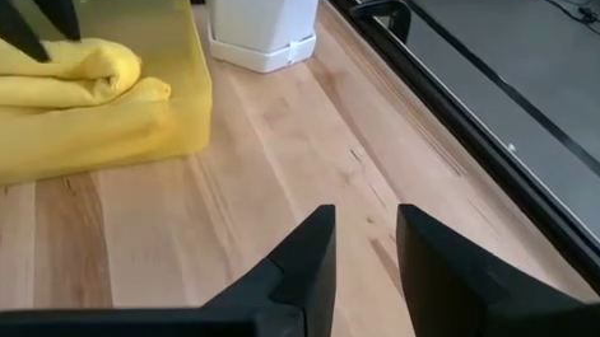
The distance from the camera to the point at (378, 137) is 15.8 inches.
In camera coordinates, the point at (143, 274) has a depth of 11.5 inches.
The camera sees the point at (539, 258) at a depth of 12.5 inches.
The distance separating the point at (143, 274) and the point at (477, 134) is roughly 12.3 inches.
